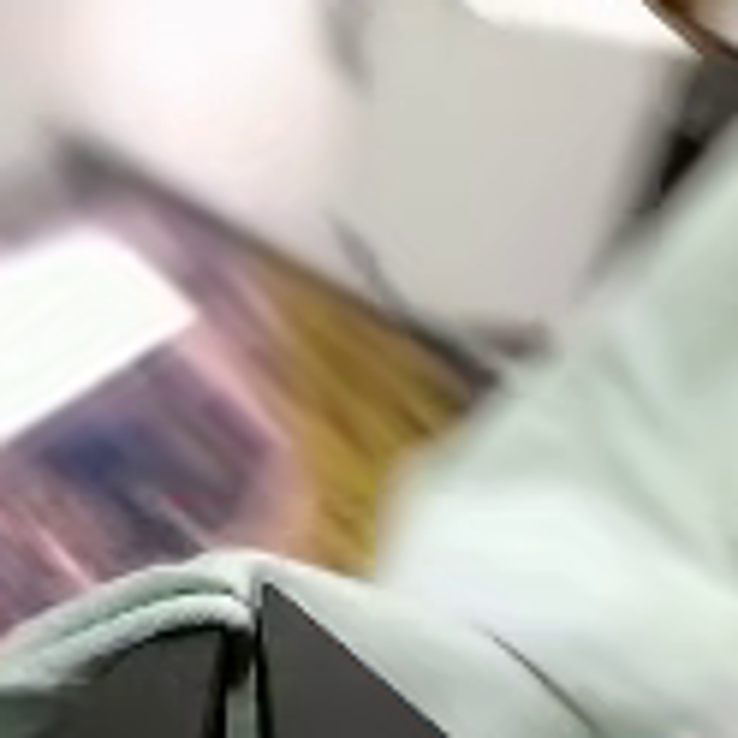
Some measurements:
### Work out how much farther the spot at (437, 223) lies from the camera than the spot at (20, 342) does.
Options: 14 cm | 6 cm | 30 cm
30 cm

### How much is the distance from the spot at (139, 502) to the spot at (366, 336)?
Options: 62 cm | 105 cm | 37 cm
37 cm

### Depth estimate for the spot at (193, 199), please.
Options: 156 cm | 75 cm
156 cm

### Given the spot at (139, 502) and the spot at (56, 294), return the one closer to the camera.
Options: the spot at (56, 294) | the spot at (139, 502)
the spot at (139, 502)

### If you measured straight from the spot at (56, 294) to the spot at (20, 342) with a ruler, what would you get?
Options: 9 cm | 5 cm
9 cm

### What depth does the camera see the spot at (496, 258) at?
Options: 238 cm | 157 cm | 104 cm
157 cm

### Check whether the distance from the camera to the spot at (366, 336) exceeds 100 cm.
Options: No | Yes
Yes

